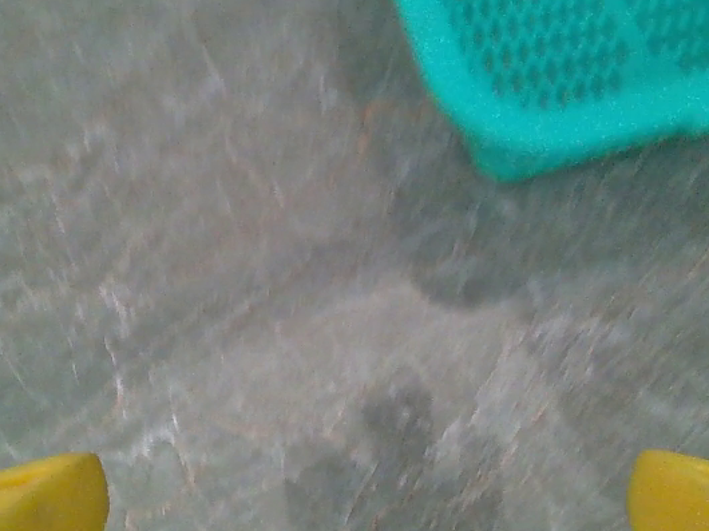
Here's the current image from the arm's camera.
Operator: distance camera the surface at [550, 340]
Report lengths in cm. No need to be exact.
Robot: Depth: 22 centimetres.
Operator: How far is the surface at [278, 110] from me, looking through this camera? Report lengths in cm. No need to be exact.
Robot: 27 centimetres or so.
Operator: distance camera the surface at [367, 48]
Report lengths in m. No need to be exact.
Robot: I'd estimate 0.27 metres.
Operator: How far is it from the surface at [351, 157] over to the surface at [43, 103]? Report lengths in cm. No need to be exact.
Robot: approx 17 centimetres
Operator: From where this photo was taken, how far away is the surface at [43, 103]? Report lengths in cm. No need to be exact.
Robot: It's about 28 centimetres away.
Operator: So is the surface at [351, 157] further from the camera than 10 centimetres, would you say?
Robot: yes
